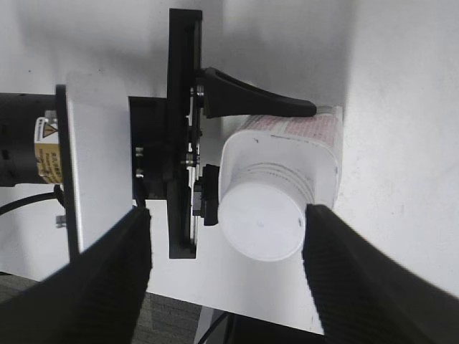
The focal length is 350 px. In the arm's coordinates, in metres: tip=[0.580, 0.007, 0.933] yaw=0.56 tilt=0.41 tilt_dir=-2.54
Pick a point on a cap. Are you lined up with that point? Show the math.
Cap: pixel (259, 218)
Going straight down, the gripper lands at: (254, 192)
Offset right in the image ≈ 0.004 m
Offset up in the image ≈ -0.011 m
Image right, in the arm's axes = (cos(yaw), sin(yaw)) = (cos(0.56), sin(0.56)) = (0.847, 0.531)
Image up, in the arm's axes = (-sin(yaw), cos(yaw)) = (-0.531, 0.847)
Move = offset right × image right + offset up × image up = 0.004 × (0.847, 0.531) + (-0.011) × (-0.531, 0.847) = (0.009, -0.007) m
New position = tip + move = (0.580, 0.007) + (0.009, -0.007) = (0.589, 0.000) m
Distance to move = √(0.009² + (-0.007)²) = 0.011 m
Lined up (within 0.02 m)? 0.011 < 0.02, so yes
